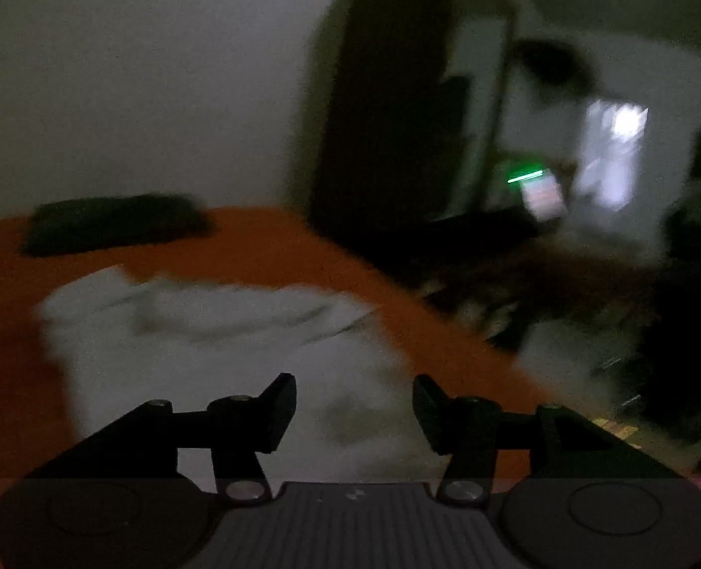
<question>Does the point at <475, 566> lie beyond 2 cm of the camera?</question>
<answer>Yes.</answer>
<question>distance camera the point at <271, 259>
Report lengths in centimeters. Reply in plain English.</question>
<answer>The depth of the point at <271, 259> is 84.3 cm.</answer>
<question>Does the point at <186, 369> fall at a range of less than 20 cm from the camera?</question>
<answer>No.</answer>
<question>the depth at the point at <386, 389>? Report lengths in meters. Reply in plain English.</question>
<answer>The depth of the point at <386, 389> is 0.461 m.</answer>
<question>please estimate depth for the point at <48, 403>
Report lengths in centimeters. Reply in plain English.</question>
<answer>The depth of the point at <48, 403> is 29.0 cm.</answer>
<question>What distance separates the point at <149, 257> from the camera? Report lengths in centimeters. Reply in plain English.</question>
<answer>The point at <149, 257> appears at a camera distance of 73.1 cm.</answer>
